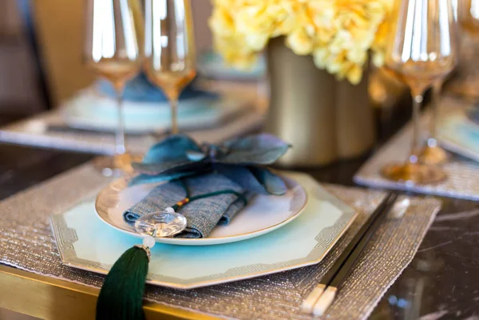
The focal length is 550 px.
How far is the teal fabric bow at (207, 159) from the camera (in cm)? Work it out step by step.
Opposite edges: (134, 170), (283, 181)
Actual size ≈ 17.8 cm
Size in the image = sqrt((283 - 134)^2 + (181 - 170)^2) = 149 px
Depth = focal length * actual size / size in the image = 550 * 17.8 / 149 = 65.7 cm
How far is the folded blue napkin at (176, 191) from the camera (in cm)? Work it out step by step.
Opposite edges: (123, 217), (245, 193)
Actual size ≈ 13.3 cm
Size in the image = sqrt((245 - 123)^2 + (217 - 193)^2) = 124 px
Depth = focal length * actual size / size in the image = 550 * 13.3 / 124 = 59.0 cm
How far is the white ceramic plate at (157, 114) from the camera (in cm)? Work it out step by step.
Opposite edges: (61, 108), (233, 117)
Actual size ≈ 33.1 cm
Size in the image = sqrt((233 - 61)^2 + (117 - 108)^2) = 172 px
Depth = focal length * actual size / size in the image = 550 * 33.1 / 172 = 105.8 cm
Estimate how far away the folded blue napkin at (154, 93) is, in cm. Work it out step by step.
Opposite edges: (103, 93), (216, 93)
Actual size ≈ 21.9 cm
Size in the image = 216 - 103 = 113 px
Depth = focal length * actual size / size in the image = 550 * 21.9 / 113 = 106.6 cm
